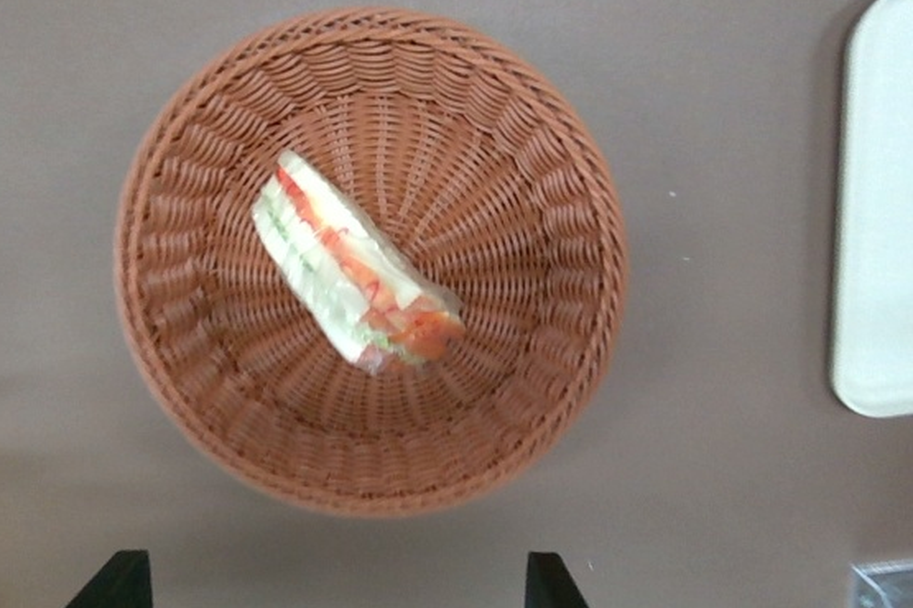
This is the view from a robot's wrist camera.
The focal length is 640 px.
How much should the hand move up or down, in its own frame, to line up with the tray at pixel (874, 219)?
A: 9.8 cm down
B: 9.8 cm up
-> B
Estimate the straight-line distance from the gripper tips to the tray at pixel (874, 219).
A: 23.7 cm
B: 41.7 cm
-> B
